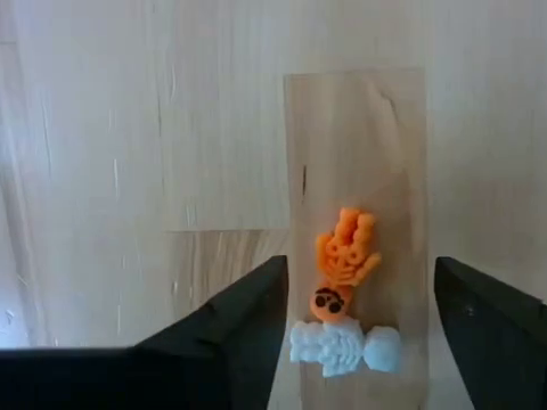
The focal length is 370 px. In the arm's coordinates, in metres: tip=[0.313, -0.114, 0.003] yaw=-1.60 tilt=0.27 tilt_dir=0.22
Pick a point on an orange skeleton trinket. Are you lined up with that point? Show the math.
Orange skeleton trinket: pixel (343, 261)
Going straight down, the gripper lands at: (363, 272)
Gap right in the image ≈ -0.006 m
Gap up in the image ≈ 0.004 m
Image right, in the arm's axes = (cos(yaw), sin(yaw)) = (cos(-1.60), sin(-1.60)) = (-0.029, -1.000)
Image up, in the arm's axes = (-sin(yaw), cos(yaw)) = (1.000, -0.029)
Move = gap right * image right + gap up * image up = -0.006 * (-0.029, -1.000) + 0.004 * (1.000, -0.029) = (0.004, 0.006) m
Goal = tip + move = (0.313, -0.114) + (0.004, 0.006) = (0.317, -0.108) m
Distance to move = sqrt(0.004^2 + 0.006^2) = 0.007 m
Lined up (within 0.02 m)? 0.007 < 0.02, so yes
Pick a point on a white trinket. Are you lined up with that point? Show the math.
White trinket: pixel (343, 344)
Going straight down, the gripper lands at: (363, 272)
Gap right in the image ≈ -0.006 m
Gap up in the image ≈ -0.022 m
Image right, in the arm's axes = (cos(yaw), sin(yaw)) = (cos(-1.60), sin(-1.60)) = (-0.029, -1.000)
Image up, in the arm's axes = (-sin(yaw), cos(yaw)) = (1.000, -0.029)
Move = gap right * image right + gap up * image up = -0.006 * (-0.029, -1.000) + (-0.022) * (1.000, -0.029) = (-0.022, 0.007) m
Goal = tip + move = (0.313, -0.114) + (-0.022, 0.007) = (0.291, -0.107) m
Distance to move = sqrt((-0.022)^2 + 0.007^2) = 0.023 m
Lined up (within 0.02 m)? 0.023 >= 0.02, so no
